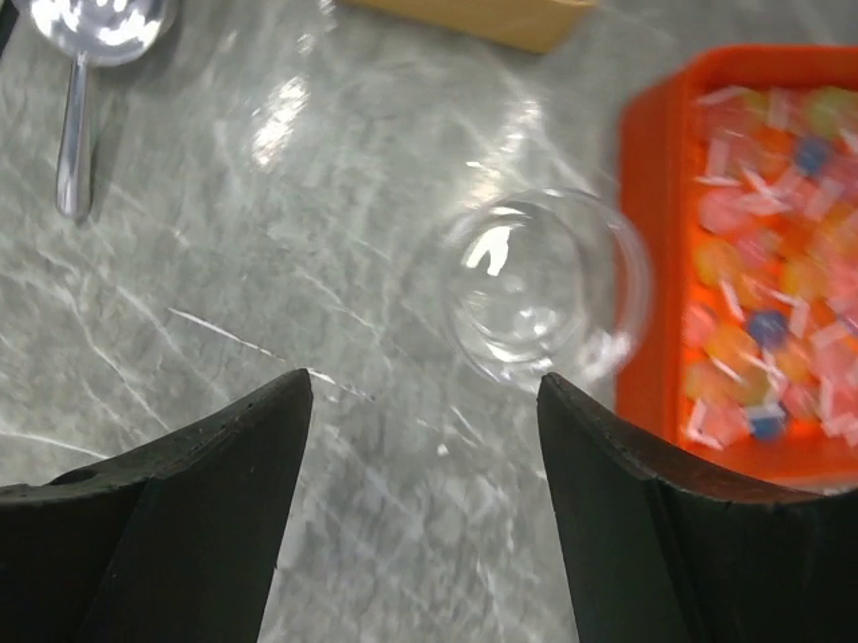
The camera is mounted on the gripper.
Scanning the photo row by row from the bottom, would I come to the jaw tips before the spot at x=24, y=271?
Yes.
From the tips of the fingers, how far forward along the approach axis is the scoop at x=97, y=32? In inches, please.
5.6 in forward.
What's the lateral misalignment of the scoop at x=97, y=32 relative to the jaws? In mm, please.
Should be 134 mm left.
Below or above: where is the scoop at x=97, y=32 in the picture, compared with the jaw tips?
In the picture, the scoop at x=97, y=32 is above the jaw tips.
